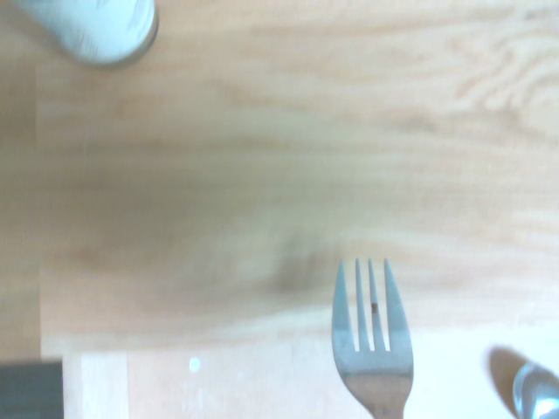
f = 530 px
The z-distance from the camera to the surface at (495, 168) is 23.5 cm.
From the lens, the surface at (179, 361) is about 24.3 cm away.
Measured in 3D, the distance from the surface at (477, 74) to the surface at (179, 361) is 18.7 cm.
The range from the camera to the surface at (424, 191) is 23.5 cm.
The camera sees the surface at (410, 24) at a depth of 24.4 cm.
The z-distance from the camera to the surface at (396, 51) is 24.3 cm.
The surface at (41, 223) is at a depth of 23.8 cm.
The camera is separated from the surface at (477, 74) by 24.0 cm.
